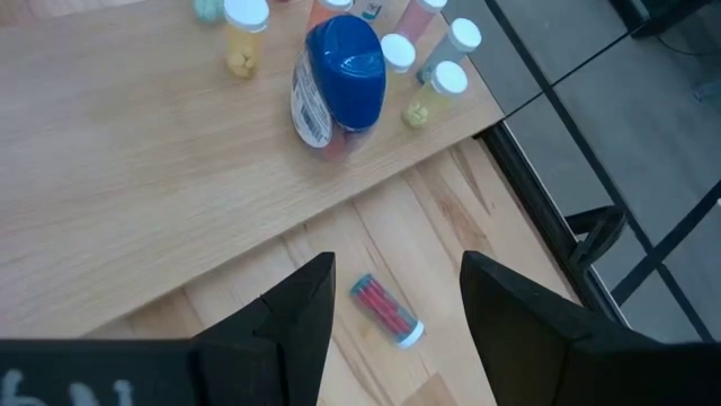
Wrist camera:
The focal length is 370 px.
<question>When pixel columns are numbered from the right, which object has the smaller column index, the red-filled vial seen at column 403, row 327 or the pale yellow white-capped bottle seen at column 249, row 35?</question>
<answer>the red-filled vial</answer>
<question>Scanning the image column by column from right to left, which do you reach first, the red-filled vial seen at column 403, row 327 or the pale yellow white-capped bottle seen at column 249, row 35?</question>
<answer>the red-filled vial</answer>
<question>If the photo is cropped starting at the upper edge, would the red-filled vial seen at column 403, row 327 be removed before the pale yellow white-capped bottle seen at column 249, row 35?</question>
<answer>no</answer>
